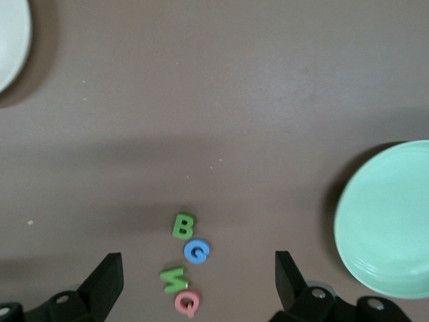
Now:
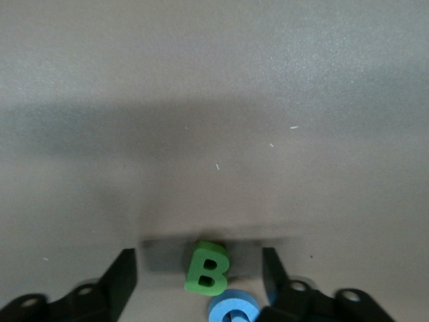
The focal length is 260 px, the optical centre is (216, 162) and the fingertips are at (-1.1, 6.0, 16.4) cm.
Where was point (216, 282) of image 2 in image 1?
[187, 231]
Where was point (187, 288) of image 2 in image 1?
[173, 235]
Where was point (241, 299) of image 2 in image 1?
[199, 240]
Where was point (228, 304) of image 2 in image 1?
[193, 244]
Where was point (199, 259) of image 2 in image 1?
[179, 220]
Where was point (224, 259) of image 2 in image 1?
[191, 220]
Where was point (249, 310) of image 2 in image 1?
[203, 247]
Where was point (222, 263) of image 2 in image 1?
[190, 222]
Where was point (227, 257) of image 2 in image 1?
[192, 219]
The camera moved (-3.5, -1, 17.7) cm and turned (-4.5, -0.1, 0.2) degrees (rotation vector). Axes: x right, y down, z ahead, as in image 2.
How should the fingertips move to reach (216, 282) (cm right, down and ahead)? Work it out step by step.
In image 1: (187, 231)
Lens distortion: small
Corrected for the turn = (187, 231) rotated by (4.5, 0.1, -0.2) degrees = (188, 210)
Parallax in y = 210 - 282 = -72 px
Pixels from centre = 210 - 162 = 48 px
Depth = (focal length * move down - pixels from centre * move ahead) / parallax = (260 * (-1) - 48 * 17.7) / (-72) = (-260 - 849.6) / (-72) = -1109.6 / (-72) = 15.4 cm
Right of the camera = (x - centre x) * depth / focal length = (216 - 216) * 15.4 / 260 = 0.0 cm
Down from the camera = (y - centre y) * depth / focal length = (282 - 162) * 15.4 / 260 = 7.1 cm
Offset = (right, down, depth) - fingertips = (0.0, 7.1, 15.4) - (-1.1, 6.0, 16.4) = (1.1, 1.1, -1.0) cm
Would the fingertips close on that exact spot? maybe
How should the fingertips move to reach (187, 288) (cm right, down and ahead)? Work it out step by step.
In image 1: (173, 235)
Lens distortion: small
Corrected for the turn = (173, 235) rotated by (4.5, 0.1, -0.2) degrees = (174, 214)
Parallax in y = 214 - 288 = -74 px
Pixels from centre = 214 - 162 = 52 px
Depth = (focal length * move down - pixels from centre * move ahead) / parallax = (260 * (-1) - 52 * 17.7) / (-74) = (-260 - 920.4) / (-74) = -1180.4 / (-74) = 16.0 cm
Right of the camera = (x - centre x) * depth / focal length = (187 - 216) * 16.0 / 260 = -1.8 cm
Down from the camera = (y - centre y) * depth / focal length = (288 - 162) * 16.0 / 260 = 7.8 cm
Offset = (right, down, depth) - fingertips = (-1.8, 7.8, 16.0) - (-1.1, 6.0, 16.4) = (-0.7, 1.8, -0.4) cm
Would the fingertips close on that exact spot? maybe
